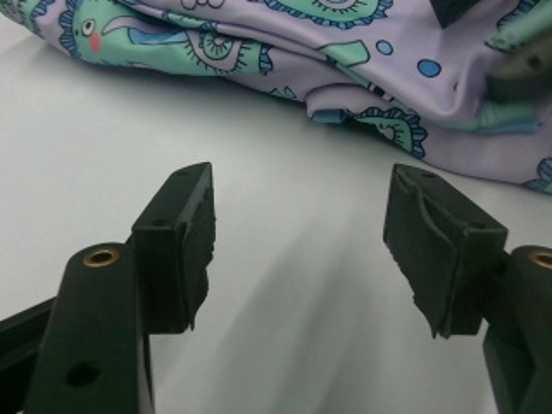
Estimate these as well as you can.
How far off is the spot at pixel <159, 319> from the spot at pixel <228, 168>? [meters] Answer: roughly 0.085 m
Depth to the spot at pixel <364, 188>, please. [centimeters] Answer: roughly 14.1 cm
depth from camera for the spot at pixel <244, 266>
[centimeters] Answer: roughly 12.5 cm
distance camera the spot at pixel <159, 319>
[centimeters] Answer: roughly 7.7 cm
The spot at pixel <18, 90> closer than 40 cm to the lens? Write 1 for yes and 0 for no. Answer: 1
